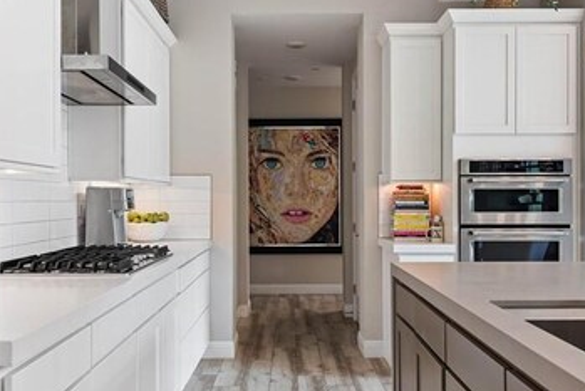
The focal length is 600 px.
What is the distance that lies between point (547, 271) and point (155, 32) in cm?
278

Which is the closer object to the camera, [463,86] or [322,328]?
[463,86]

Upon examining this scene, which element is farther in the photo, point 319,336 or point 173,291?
point 319,336

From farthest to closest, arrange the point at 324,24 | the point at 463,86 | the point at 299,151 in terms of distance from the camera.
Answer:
the point at 299,151 > the point at 324,24 > the point at 463,86

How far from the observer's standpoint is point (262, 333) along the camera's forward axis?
214 inches

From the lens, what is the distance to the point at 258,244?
25.3 ft

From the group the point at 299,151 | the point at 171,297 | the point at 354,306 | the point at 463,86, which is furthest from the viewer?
the point at 299,151

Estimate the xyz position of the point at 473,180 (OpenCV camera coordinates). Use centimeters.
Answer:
(118, -10, 391)

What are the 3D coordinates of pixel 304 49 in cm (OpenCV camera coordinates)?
(11, -136, 565)

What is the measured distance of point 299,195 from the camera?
25.1 ft

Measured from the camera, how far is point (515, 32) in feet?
12.9

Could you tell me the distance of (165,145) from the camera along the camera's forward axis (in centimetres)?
428

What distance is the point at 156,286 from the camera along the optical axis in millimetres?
2762

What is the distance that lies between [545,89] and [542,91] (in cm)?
2

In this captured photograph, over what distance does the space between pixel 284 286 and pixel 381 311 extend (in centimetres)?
327

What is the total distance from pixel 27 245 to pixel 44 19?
118cm

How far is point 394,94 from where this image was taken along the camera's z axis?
14.1 ft

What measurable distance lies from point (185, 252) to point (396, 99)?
1.84 meters

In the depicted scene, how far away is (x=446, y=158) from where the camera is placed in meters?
4.13

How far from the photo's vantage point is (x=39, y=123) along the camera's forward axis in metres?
1.99

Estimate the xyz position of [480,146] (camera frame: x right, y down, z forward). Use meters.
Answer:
(1.24, -0.32, 3.97)

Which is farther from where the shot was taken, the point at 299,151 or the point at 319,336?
the point at 299,151

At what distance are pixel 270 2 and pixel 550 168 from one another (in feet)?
7.62
